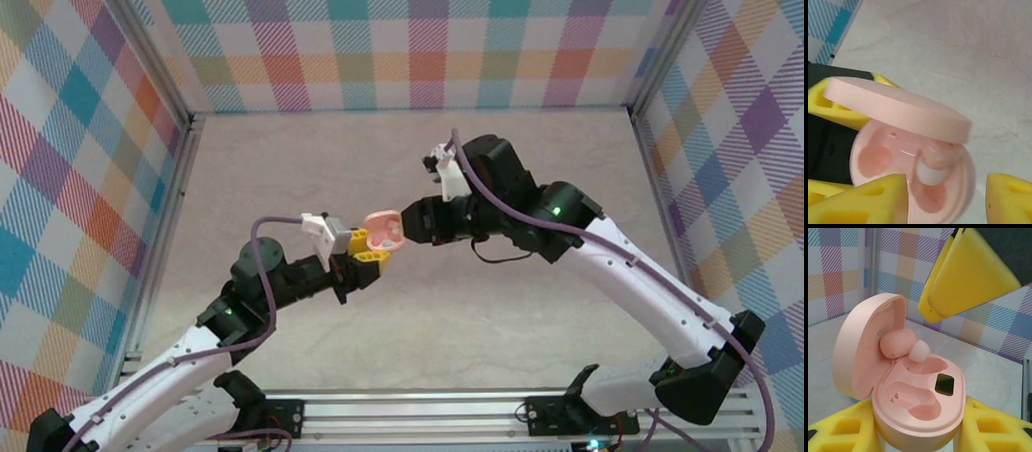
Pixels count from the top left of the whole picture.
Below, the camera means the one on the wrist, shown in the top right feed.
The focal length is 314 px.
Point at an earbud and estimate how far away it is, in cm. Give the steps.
Location: (934, 169)
Endpoints: (919, 156), (951, 167)
Size in pixels = sqrt((951 - 919)**2 + (167 - 156)**2) = 34 px
True size ~ 1.3 cm
Distance from the camera = focal length * true size / size in pixels = 314 * 1.3 / 34 = 12.0 cm
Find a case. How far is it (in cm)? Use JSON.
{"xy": [898, 107], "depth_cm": 9.5}
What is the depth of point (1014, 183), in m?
0.08
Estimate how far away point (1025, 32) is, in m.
0.42
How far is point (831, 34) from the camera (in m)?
0.73
